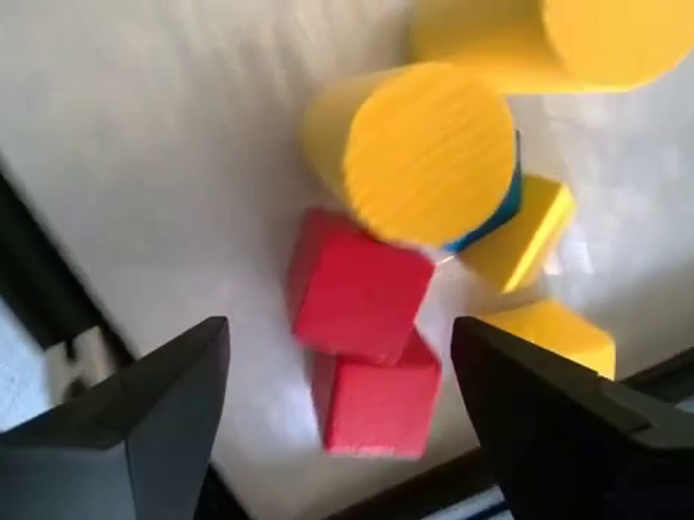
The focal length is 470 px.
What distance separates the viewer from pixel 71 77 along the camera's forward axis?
0.122 metres

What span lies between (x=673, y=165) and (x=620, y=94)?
0.030 metres

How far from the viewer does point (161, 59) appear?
0.124m

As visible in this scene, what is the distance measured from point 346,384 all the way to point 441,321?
0.163 ft

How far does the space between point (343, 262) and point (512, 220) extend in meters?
0.054

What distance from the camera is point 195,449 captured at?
7.9 centimetres

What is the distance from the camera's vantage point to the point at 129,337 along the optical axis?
15.0cm

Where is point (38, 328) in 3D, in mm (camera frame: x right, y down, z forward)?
(-91, 20, 128)

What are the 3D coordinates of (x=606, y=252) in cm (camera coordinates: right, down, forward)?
(8.5, -0.3, 16.4)

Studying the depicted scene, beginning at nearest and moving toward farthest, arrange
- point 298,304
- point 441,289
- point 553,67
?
point 553,67 < point 298,304 < point 441,289

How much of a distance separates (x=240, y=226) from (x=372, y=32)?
0.067 meters

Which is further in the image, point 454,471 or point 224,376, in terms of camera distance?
point 454,471

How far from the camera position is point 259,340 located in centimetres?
15.9

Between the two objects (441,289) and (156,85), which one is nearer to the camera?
(156,85)

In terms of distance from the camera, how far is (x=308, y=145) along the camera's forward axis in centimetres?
12.5

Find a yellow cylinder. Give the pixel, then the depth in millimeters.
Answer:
(428, 152), 85 millimeters

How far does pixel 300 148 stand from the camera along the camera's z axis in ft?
0.453

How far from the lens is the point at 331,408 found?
13.2 cm
